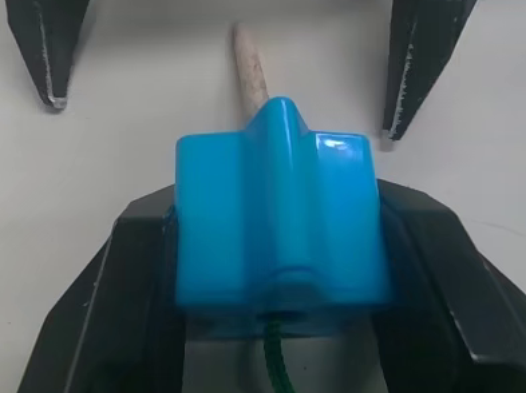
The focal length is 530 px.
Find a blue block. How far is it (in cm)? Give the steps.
Pixel: (276, 198)
Edges: (178, 220), (379, 213)
Size in pixels = sqrt((379 - 178)**2 + (220 - 213)**2) = 201 px
Physical size ~ 2.9 cm
Depth = focal length * physical size / size in pixels = 530 * 2.9 / 201 = 7.6 cm
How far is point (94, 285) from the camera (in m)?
0.066
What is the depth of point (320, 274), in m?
0.069
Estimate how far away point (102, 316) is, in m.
0.062
